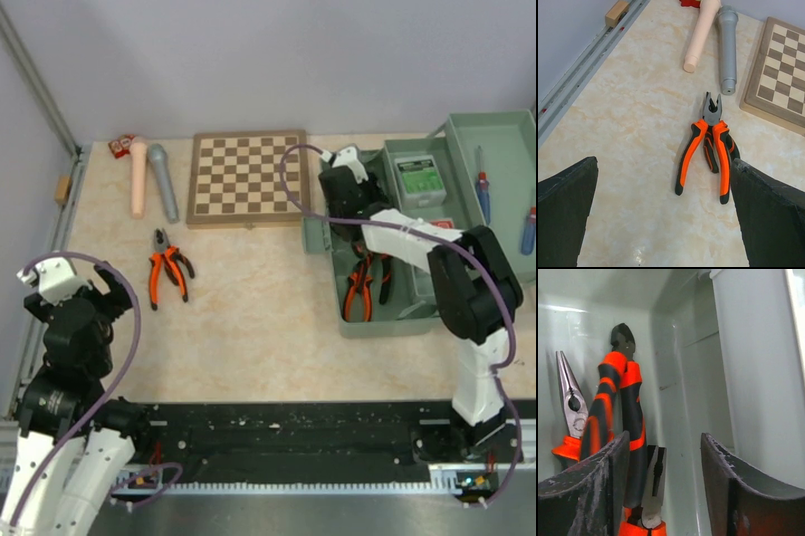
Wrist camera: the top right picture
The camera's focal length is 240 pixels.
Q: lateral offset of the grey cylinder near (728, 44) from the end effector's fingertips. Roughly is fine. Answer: 141 millimeters to the right.
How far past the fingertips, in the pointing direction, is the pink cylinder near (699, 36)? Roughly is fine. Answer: 409 millimeters.
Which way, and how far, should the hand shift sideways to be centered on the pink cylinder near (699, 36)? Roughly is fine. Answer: 82 millimeters to the right.
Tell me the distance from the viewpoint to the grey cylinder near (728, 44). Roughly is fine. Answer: 512 millimeters.
